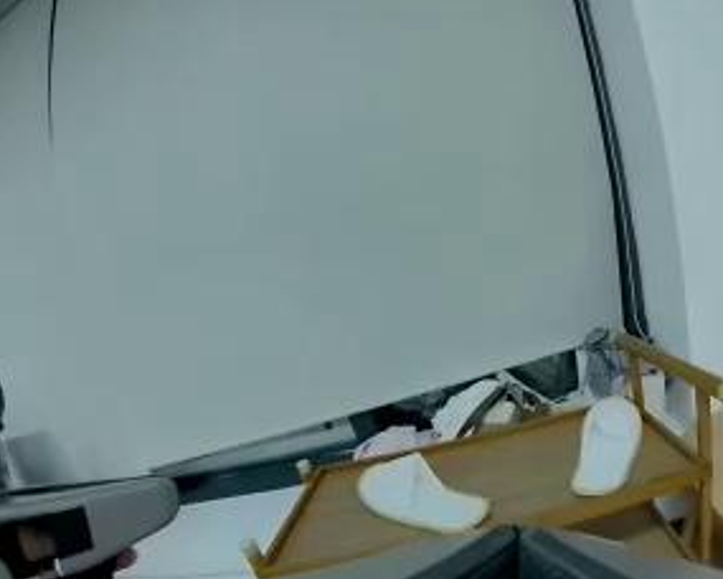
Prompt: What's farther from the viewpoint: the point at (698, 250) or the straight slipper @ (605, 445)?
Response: I'd go with the point at (698, 250).

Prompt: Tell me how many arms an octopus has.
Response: Eight

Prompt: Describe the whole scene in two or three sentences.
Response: Two white slippers lie on the top of a brown wooden rack, with a pile of mixed items behind it. A large, plain pale panel fills most of the view, with a dark vertical strip along its right side. Parts of a grey device show at the lower left.

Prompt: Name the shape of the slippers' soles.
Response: Elongated oval

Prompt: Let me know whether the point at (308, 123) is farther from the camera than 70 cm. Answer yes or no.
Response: yes

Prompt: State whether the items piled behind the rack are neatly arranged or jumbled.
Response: Jumbled

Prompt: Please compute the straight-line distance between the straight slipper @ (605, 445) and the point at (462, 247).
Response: Close to 68.0 cm.

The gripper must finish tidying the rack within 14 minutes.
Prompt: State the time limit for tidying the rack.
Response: 14 minutes

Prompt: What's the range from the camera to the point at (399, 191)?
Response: Approximately 103.3 cm.

